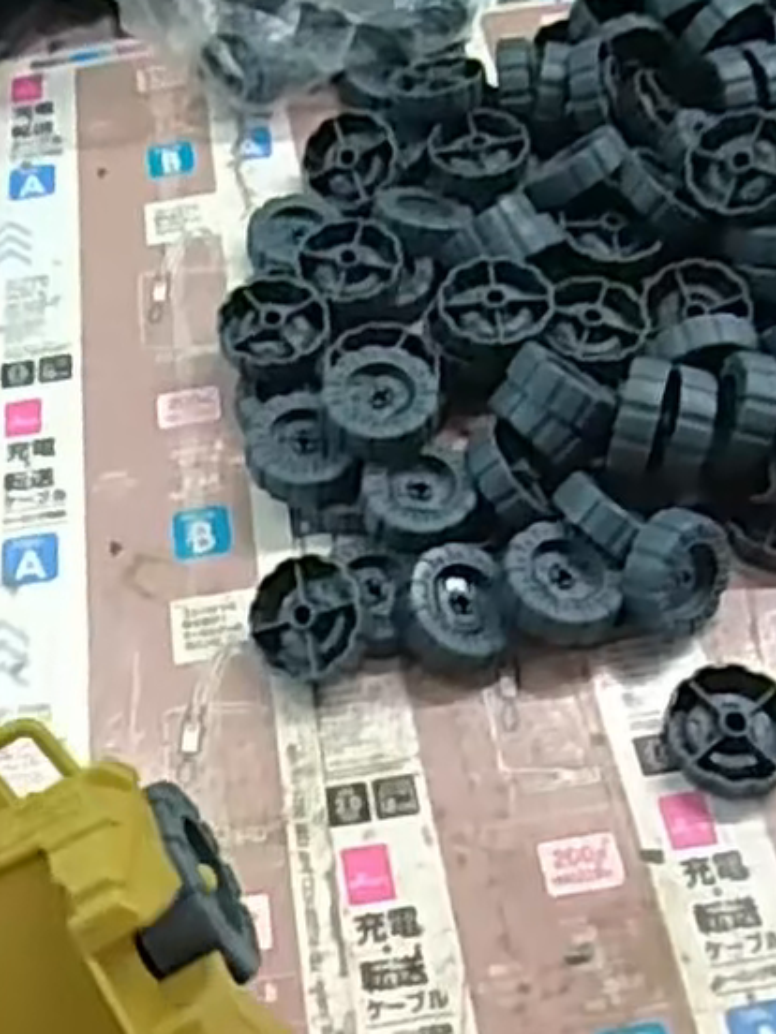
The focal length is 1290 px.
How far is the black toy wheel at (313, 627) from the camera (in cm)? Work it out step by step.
Edge pixels: (305, 554), (305, 683)
Real size ≈ 4.0 cm
Size in pixels = 683 − 554 = 129 px
Distance from the camera = focal length × real size ÷ size in pixels = 1290 × 4.0 ÷ 129 = 40.0 cm
